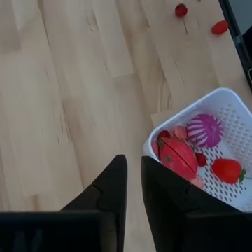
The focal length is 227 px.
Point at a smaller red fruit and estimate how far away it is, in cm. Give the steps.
Position in the image: (227, 170)
Edges: (224, 180), (232, 160)
Apparent span = √((232 - 224)² + (180 - 160)²) = 22 px
Physical span ≈ 3.6 cm
Depth = focal length × physical span / apparent span = 227 × 3.6 / 22 = 37.1 cm
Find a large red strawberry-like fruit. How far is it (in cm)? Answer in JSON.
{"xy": [178, 155], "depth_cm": 33.6}
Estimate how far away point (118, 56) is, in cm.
40.3
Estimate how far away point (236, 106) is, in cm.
32.9
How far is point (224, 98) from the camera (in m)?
0.329
